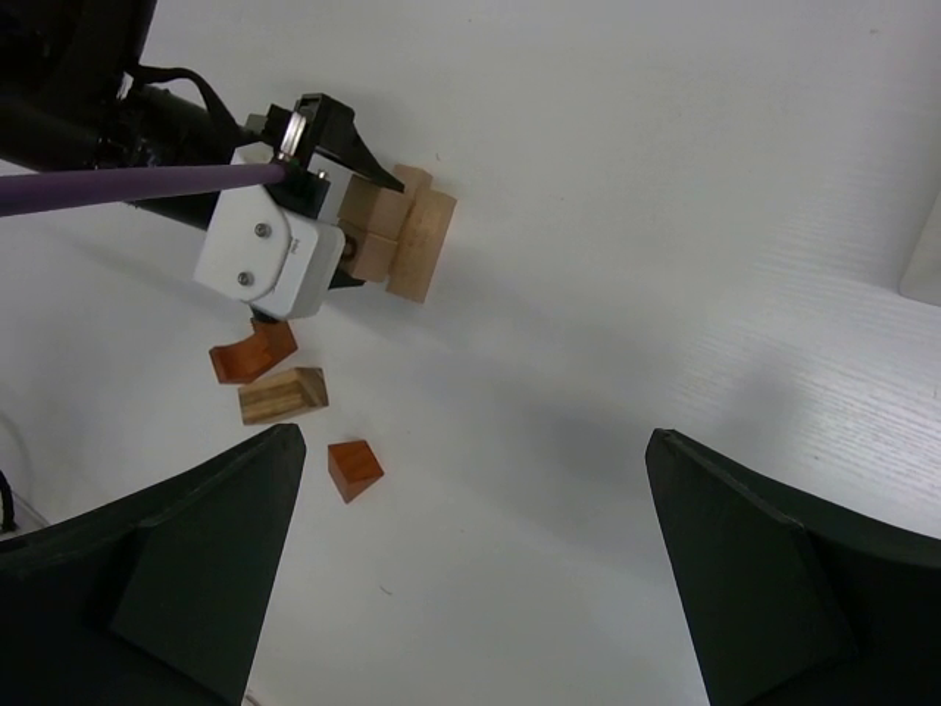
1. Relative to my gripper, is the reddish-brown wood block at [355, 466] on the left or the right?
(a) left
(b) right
a
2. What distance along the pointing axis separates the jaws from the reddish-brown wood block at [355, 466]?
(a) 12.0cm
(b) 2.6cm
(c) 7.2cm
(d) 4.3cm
a
